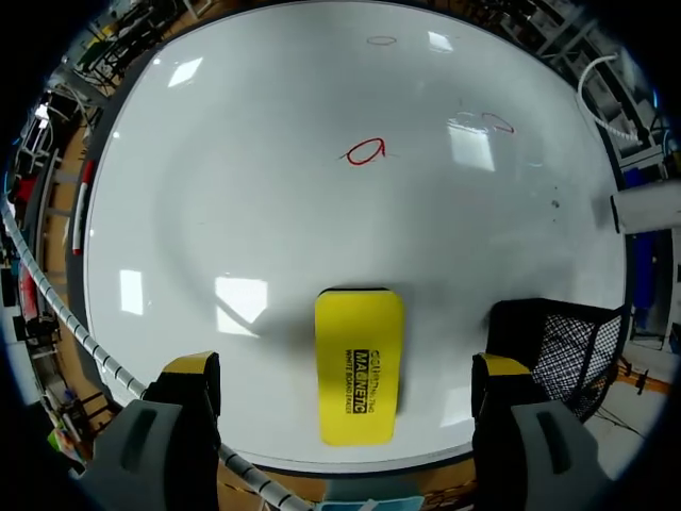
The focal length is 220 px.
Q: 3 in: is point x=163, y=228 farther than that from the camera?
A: Yes
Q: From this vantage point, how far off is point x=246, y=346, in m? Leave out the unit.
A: 0.140
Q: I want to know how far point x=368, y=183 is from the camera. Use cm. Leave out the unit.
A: 14.7
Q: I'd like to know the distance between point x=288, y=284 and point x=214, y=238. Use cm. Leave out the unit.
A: 6.6
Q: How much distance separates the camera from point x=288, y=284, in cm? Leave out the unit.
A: 14.3
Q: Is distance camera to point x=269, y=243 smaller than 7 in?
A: Yes
